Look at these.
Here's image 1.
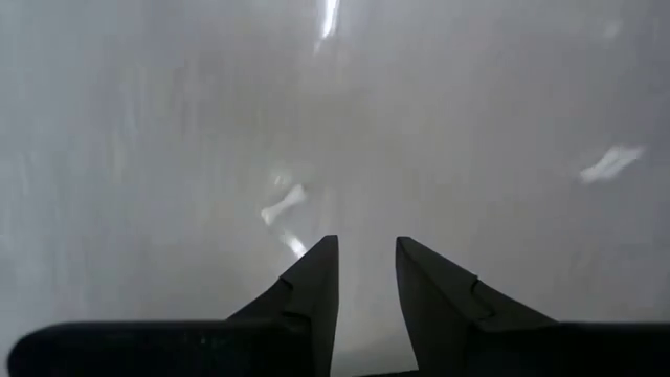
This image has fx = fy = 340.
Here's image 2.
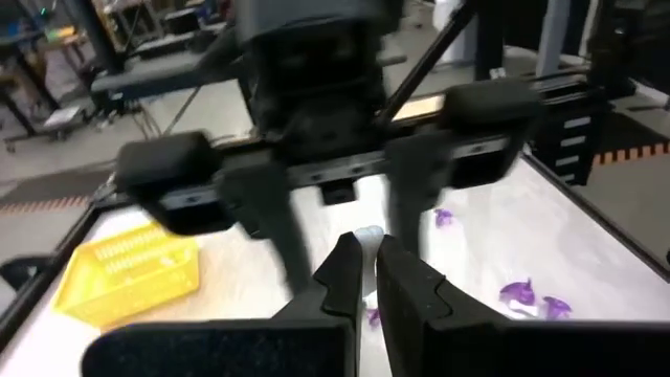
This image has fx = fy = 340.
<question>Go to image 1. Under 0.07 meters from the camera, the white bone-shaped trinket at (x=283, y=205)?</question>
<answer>no</answer>
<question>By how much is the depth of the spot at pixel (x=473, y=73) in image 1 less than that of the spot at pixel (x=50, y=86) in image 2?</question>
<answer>3.824 meters</answer>
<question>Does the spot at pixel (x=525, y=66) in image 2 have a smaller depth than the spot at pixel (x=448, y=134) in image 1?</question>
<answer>no</answer>
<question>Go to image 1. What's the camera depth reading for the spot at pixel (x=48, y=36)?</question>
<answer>~0.123 meters</answer>
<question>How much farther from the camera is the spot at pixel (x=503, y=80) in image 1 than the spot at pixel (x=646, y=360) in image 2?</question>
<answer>0.129 meters</answer>
